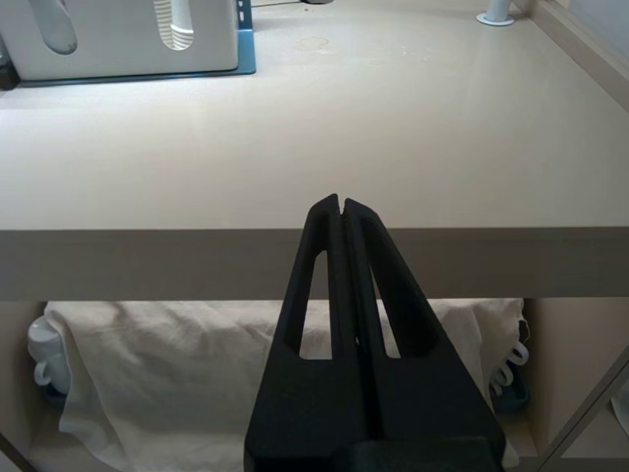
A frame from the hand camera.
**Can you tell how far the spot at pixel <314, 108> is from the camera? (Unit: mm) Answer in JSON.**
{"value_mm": 550}

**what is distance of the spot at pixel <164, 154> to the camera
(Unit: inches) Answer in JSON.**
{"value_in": 18.8}

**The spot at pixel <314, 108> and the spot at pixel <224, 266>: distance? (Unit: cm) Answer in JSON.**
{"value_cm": 22.7}

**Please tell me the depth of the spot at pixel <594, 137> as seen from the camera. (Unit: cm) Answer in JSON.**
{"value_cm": 50.8}

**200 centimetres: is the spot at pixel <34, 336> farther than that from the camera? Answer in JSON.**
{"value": false}

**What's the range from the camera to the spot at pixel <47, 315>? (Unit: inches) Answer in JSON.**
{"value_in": 27.8}

